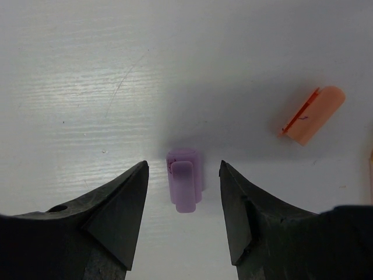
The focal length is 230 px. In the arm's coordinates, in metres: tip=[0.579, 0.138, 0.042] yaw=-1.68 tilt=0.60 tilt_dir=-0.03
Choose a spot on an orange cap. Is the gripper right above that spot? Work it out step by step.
Orange cap: at (311, 115)
Spot straight below the gripper: (184, 163)
Gap right in the image ≈ 0.079 m
Gap up in the image ≈ 0.035 m
Image right, in the arm's axes = (cos(yaw), sin(yaw)) = (cos(-1.68), sin(-1.68)) = (-0.109, -0.994)
Image up, in the arm's axes = (-sin(yaw), cos(yaw)) = (0.994, -0.109)
Move = gap right × image right + gap up × image up = 0.079 × (-0.109, -0.994) + 0.035 × (0.994, -0.109) = (0.026, -0.082) m
New position = tip + move = (0.579, 0.138) + (0.026, -0.082) = (0.605, 0.056) m
Distance to move = √(0.026² + (-0.082)²) = 0.086 m
Lined up (within 0.02 m)? 0.086 ≥ 0.02, so no
